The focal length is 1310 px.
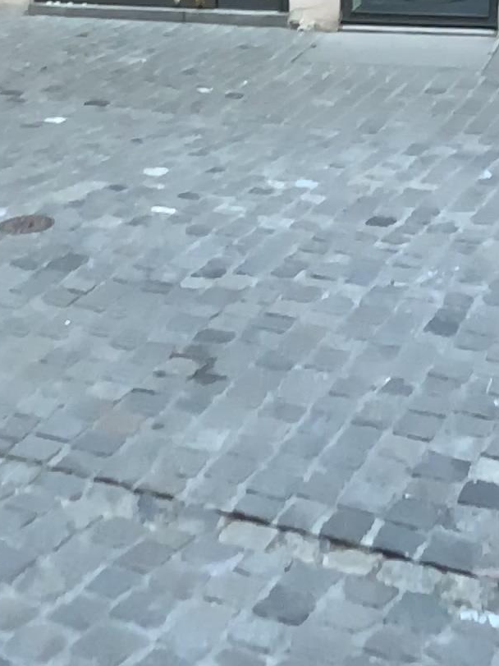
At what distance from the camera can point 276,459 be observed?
2.74m

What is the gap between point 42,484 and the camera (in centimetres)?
266

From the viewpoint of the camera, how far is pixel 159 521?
2.53 meters

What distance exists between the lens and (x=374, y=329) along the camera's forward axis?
3308 millimetres

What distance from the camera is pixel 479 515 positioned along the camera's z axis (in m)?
2.53

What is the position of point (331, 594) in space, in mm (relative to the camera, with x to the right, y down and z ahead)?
(142, 452, 2284)

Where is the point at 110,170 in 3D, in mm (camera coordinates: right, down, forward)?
(-484, -566, 4547)

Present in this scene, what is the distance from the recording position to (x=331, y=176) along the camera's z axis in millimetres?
4502

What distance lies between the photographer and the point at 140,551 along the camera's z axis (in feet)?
7.95

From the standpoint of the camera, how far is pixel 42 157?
467 centimetres

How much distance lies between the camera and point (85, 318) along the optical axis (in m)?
3.40
